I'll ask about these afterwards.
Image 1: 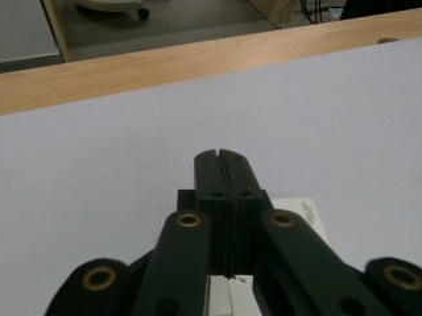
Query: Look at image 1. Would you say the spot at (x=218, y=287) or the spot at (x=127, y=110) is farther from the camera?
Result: spot at (x=127, y=110)
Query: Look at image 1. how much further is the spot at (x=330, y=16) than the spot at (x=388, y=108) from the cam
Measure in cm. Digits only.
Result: 139.8
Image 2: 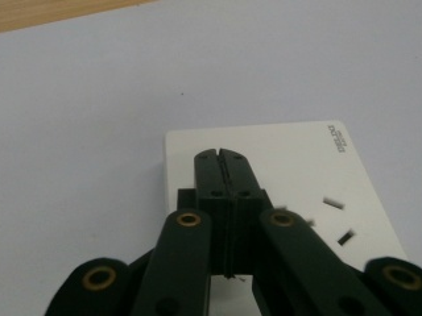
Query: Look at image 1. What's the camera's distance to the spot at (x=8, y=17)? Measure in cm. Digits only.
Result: 97.8
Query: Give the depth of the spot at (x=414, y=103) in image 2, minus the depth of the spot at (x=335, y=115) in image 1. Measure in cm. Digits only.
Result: -9.5
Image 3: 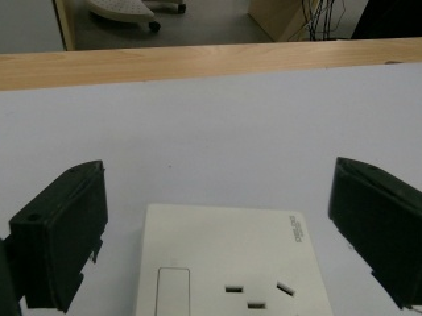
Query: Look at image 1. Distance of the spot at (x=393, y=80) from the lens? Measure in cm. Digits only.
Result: 32.3
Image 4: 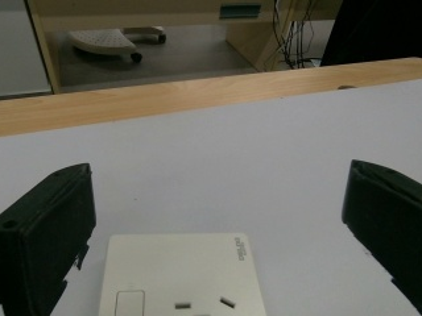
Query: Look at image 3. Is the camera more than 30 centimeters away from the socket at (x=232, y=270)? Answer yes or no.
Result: no
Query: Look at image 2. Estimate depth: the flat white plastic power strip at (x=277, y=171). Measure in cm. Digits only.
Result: 12.2
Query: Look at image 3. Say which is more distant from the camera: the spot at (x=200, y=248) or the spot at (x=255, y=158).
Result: spot at (x=255, y=158)
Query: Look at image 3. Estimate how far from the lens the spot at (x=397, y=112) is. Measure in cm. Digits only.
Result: 28.9
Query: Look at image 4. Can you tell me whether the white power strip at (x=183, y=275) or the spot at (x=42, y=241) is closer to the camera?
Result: spot at (x=42, y=241)
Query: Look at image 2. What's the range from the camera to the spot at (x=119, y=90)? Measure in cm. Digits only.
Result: 17.1
